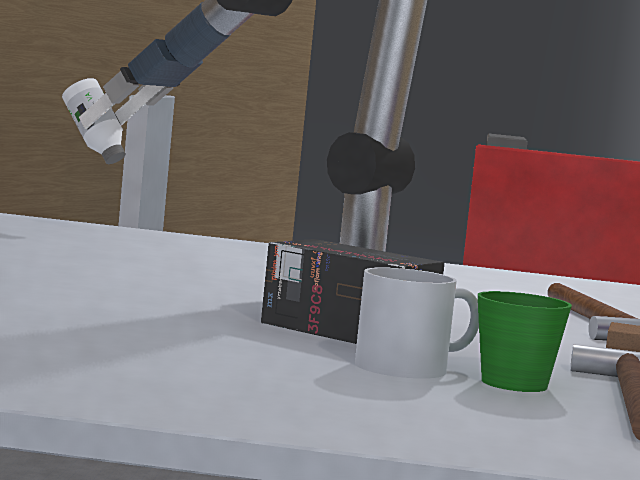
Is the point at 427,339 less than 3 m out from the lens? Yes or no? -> Yes
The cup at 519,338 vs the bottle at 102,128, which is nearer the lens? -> cup
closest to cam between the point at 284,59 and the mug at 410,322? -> mug at 410,322
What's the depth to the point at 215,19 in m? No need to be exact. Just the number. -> 1.9
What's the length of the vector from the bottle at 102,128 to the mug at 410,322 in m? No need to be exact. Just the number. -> 0.8
